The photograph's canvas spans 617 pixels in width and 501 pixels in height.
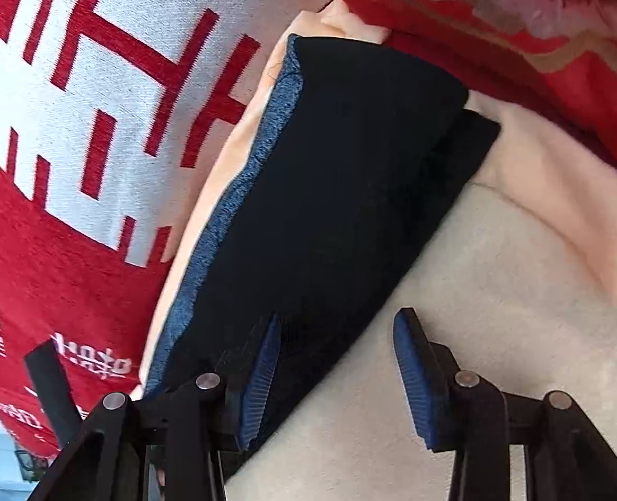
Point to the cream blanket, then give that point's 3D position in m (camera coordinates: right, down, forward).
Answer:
[528, 351], at (0.068, 0.033, 0.082)

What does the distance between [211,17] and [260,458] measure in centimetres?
28.1

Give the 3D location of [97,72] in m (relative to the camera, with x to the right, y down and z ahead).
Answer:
(-0.160, -0.127, 0.177)

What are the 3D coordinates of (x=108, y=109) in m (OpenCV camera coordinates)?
(-0.155, -0.103, 0.197)

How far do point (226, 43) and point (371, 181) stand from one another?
15.7 centimetres

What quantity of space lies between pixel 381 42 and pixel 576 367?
0.567 feet

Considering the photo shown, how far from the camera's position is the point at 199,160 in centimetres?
25.3

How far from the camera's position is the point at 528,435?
0.192 ft

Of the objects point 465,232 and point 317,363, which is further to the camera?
point 317,363

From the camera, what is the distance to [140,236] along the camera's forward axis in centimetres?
28.4

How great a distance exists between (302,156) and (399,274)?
0.245 feet

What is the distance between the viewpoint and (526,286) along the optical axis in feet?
0.28

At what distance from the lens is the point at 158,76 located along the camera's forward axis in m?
0.19

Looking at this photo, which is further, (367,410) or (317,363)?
(317,363)

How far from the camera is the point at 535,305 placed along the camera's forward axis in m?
0.08

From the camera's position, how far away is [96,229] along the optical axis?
264 mm

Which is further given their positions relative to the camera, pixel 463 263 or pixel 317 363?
pixel 317 363

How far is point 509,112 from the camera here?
9.3cm
